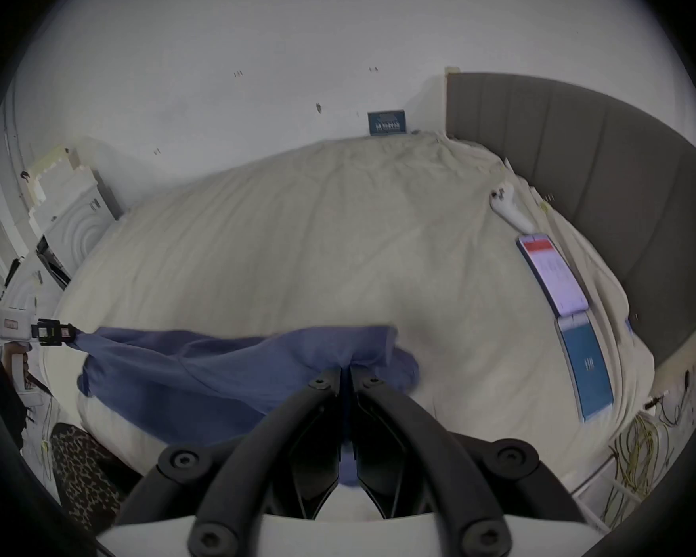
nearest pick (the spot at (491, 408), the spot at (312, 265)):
spot at (491, 408)
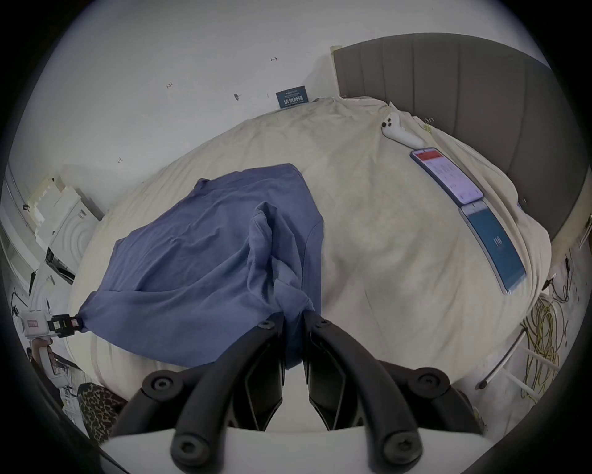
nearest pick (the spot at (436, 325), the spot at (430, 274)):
spot at (436, 325)
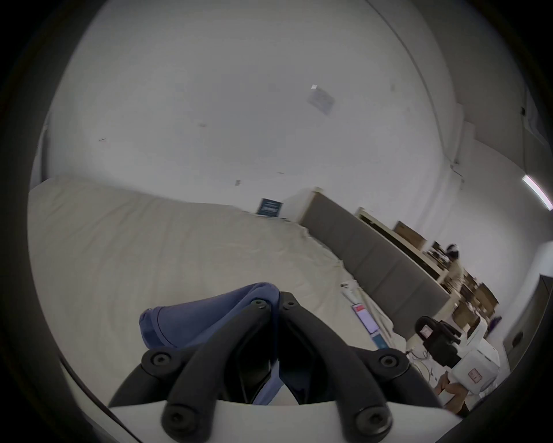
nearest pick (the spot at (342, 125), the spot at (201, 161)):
spot at (201, 161)
